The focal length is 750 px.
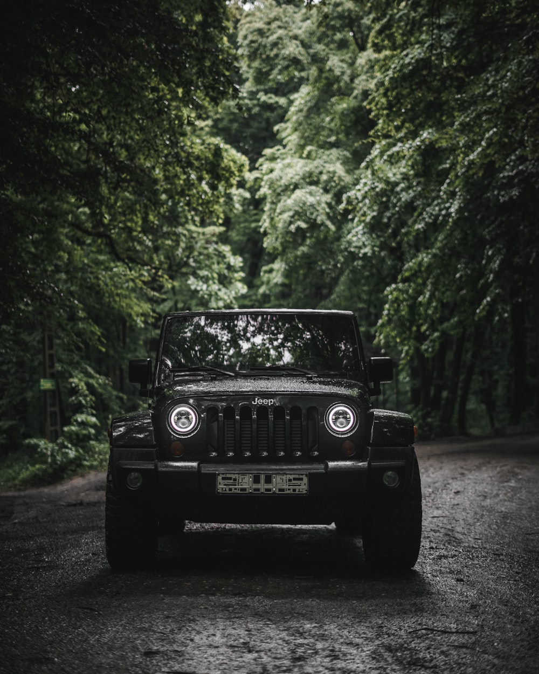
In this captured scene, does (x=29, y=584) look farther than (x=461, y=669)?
Yes

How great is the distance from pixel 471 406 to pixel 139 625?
108ft

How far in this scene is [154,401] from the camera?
18.9 ft

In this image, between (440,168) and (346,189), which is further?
(346,189)

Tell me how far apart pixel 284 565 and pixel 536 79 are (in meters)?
9.34

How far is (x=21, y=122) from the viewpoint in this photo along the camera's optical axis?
9406 millimetres

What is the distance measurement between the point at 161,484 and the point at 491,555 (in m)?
2.65

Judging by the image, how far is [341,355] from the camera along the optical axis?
249 inches

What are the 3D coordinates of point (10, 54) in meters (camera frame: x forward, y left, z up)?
(8.31, 2.86, 3.13)

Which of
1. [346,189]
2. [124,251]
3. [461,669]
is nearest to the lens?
[461,669]

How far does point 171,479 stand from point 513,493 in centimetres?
614

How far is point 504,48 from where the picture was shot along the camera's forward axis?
44.7 ft

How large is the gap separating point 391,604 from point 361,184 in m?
15.7

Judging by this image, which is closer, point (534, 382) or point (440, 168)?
point (440, 168)

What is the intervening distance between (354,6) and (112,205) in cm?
1240

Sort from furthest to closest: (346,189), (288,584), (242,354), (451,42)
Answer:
(346,189)
(451,42)
(242,354)
(288,584)

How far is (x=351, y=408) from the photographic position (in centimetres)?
522

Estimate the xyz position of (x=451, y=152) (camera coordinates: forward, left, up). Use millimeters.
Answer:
(14734, -3575, 3618)

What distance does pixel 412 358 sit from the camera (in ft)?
83.4

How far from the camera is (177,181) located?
539 inches

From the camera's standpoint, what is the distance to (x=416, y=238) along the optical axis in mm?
22281

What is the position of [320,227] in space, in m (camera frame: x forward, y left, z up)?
(22.86, -1.56, 3.33)

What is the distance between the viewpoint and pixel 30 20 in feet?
26.9
